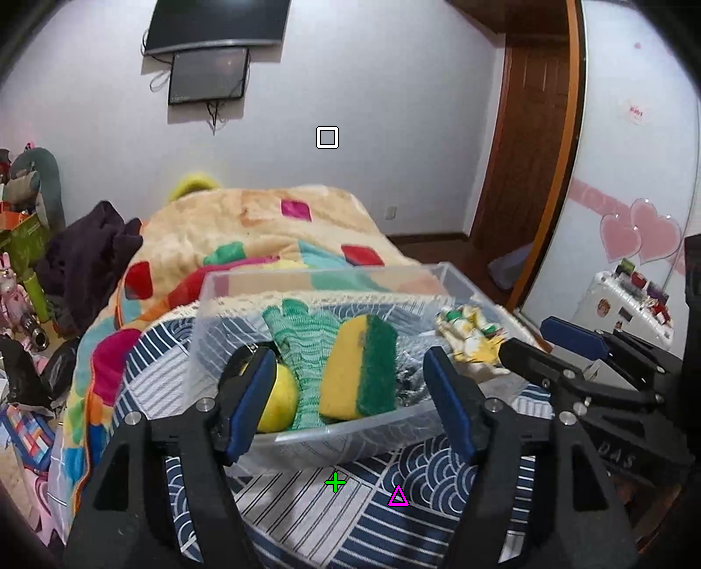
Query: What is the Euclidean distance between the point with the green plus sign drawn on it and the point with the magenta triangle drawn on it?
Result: 5 centimeters
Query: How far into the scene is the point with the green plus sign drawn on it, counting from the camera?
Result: 15 centimeters
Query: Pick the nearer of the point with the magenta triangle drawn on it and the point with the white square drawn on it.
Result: the point with the magenta triangle drawn on it
